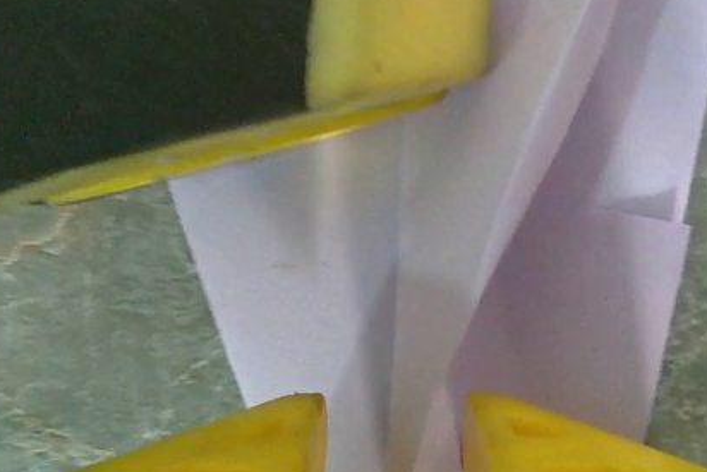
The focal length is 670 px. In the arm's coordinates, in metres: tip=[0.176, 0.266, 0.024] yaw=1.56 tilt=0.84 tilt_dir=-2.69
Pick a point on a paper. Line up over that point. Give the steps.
Paper: pixel (328, 258)
Spot straight below the gripper: (431, 420)
Gap right in the picture ~ -0.018 m
Gap up in the picture ~ 0.027 m
Picture right, in the arm's axes = (cos(yaw), sin(yaw)) = (cos(1.56), sin(1.56)) = (0.011, 1.000)
Picture up, in the arm's axes = (-sin(yaw), cos(yaw)) = (-1.000, 0.011)
Move = gap right * picture right + gap up * picture up = -0.018 * (0.011, 1.000) + 0.027 * (-1.000, 0.011) = (-0.027, -0.018) m
New position = tip + move = (0.176, 0.266) + (-0.027, -0.018) = (0.149, 0.248) m
Distance to move = sqrt((-0.027)**2 + (-0.018)**2) = 0.032 m
Lined up before moving (within 0.02 m)? 0.032 >= 0.02, so no
